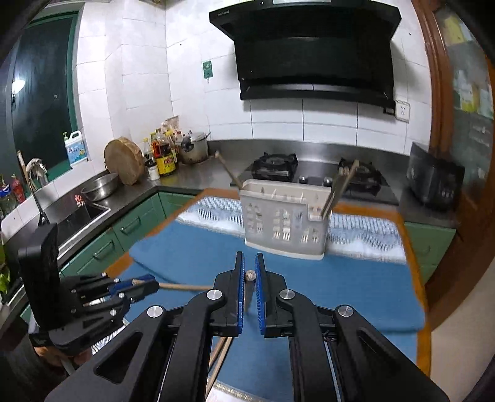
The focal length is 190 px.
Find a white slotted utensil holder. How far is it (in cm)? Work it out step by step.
Position in the image: (285, 223)
Opposite edges: (241, 213), (329, 225)
Size in pixels = sqrt((329 - 241)**2 + (225 - 213)**2) = 89 px
Actual size ~ 18.5 cm
Depth = focal length * actual size / size in pixels = 190 * 18.5 / 89 = 39.5 cm
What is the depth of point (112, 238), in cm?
72.7
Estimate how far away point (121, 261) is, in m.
0.444
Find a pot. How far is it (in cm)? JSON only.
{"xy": [195, 151], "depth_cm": 115.4}
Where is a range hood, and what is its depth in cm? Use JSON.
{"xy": [312, 53], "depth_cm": 68.8}
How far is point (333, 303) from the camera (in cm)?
28.7
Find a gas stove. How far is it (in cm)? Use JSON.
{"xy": [275, 167], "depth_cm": 90.9}
